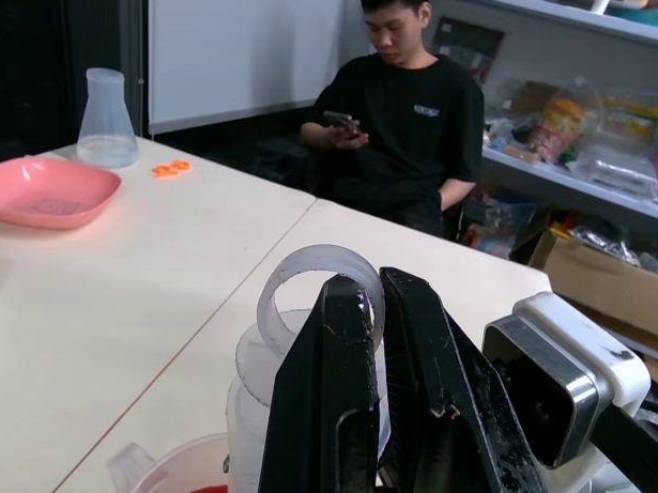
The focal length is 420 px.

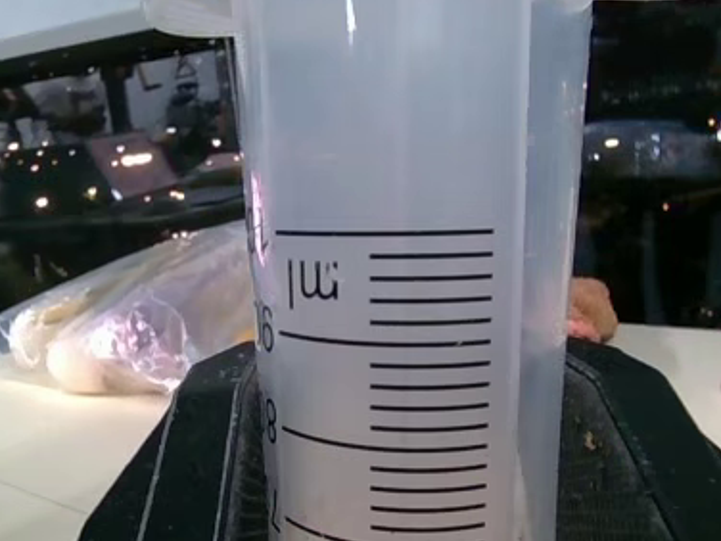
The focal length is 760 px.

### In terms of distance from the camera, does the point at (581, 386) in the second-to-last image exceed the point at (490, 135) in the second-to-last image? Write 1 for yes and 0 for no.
0

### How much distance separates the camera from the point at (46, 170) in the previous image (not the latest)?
About 54.4 cm

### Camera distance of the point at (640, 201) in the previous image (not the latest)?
About 132.3 cm

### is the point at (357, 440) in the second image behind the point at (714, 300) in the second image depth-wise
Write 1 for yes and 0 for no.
0

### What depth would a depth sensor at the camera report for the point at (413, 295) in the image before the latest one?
About 8.3 cm

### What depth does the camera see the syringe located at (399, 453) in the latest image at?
About 7.2 cm

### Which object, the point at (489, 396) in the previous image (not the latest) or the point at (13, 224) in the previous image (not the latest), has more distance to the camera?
The point at (13, 224) in the previous image (not the latest)

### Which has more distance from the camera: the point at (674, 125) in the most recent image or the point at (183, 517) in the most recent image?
The point at (674, 125) in the most recent image

